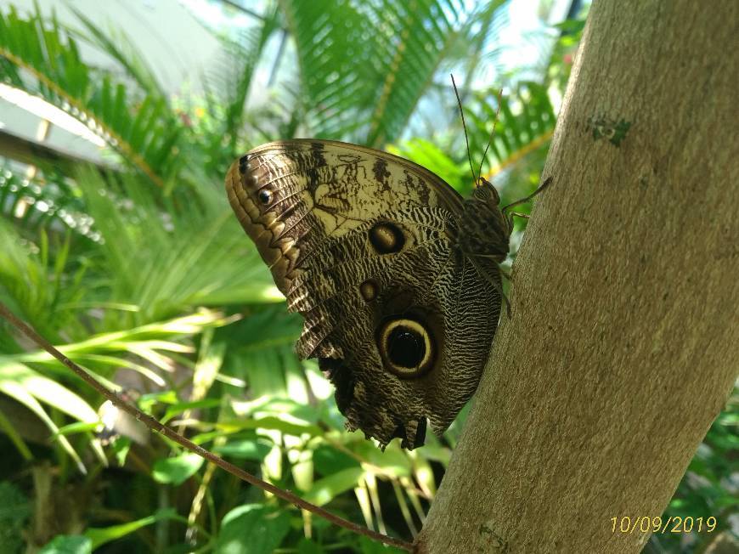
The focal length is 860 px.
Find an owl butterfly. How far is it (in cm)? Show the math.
Location: (379, 274)
Edges: (290, 142), (463, 404)
Apparent size = √((463 − 290)² + (404 − 142)²) = 314 px
Physical size ≈ 9.1 cm
Distance = focal length × physical size / apparent size = 860 × 9.1 / 314 = 24.9 cm
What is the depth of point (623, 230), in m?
0.178
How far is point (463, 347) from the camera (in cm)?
23.1
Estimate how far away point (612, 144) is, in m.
0.178
